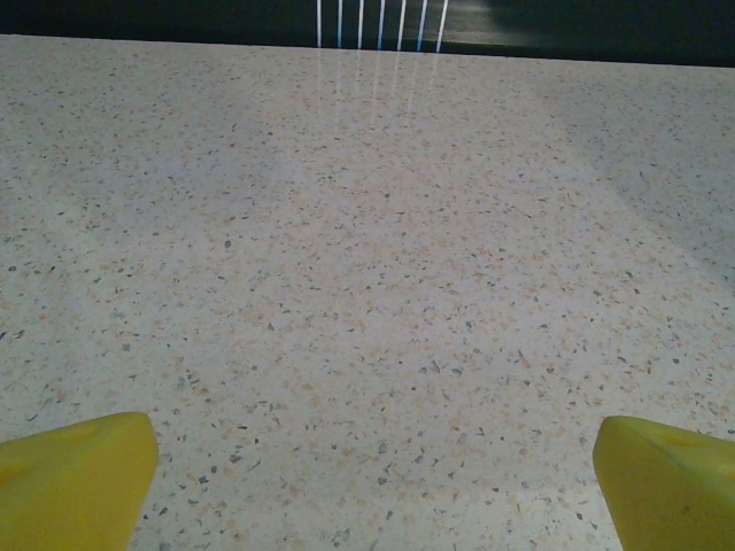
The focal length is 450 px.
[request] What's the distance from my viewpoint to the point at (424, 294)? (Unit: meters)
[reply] About 0.218 m from the camera.
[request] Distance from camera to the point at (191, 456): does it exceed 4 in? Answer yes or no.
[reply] Yes
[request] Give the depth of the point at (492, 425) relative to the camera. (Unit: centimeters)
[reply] 17.6 cm.
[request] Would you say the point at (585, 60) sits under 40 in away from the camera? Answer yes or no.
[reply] Yes
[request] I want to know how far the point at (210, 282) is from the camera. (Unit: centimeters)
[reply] The camera is 21.5 cm from the point at (210, 282).
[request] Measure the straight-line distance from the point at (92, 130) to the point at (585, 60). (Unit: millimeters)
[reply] Roughly 446 mm in a straight line.
